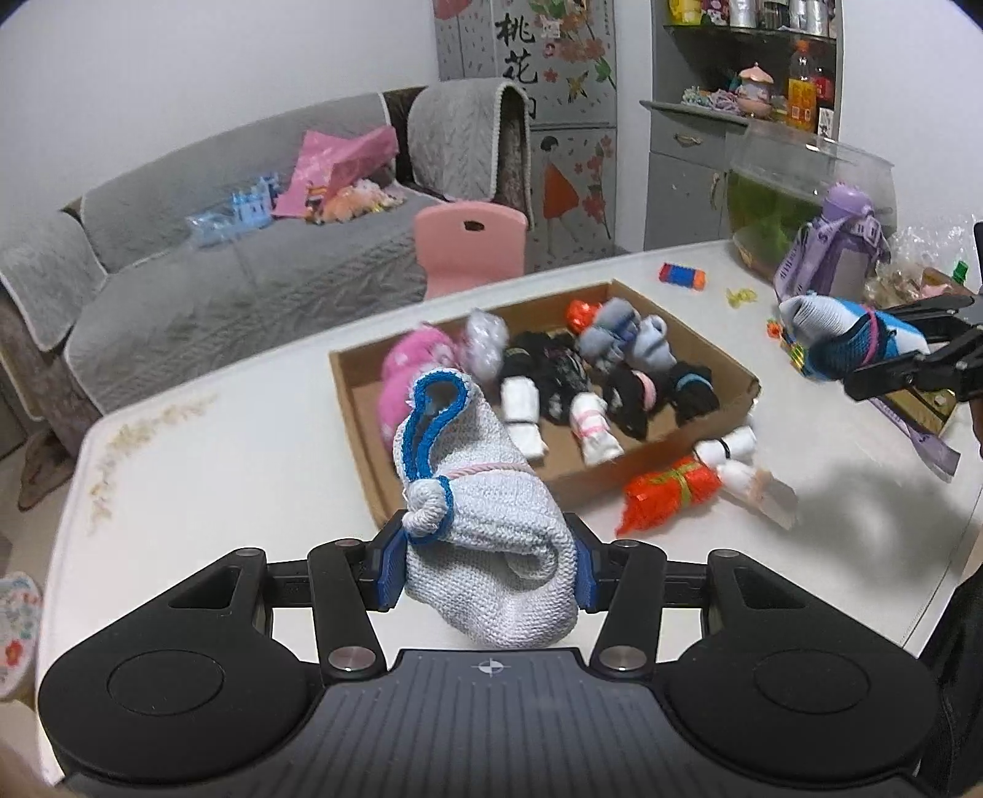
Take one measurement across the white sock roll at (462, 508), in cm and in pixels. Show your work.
Actual size ≈ 4.3 cm
Endpoints: (405, 513), (554, 501)
Size in the image = sqrt((554 - 405)^2 + (513 - 501)^2) = 149 px
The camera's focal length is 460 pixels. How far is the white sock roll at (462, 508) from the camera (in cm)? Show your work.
Depth = focal length * actual size / size in the image = 460 * 4.3 / 149 = 13.3 cm
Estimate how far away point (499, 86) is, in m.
0.928
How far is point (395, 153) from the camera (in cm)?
130.3
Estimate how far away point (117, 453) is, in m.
0.394
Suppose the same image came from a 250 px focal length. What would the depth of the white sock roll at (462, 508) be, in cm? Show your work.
Depth = focal length * actual size / size in the image = 250 * 4.3 / 149 = 7.2 cm
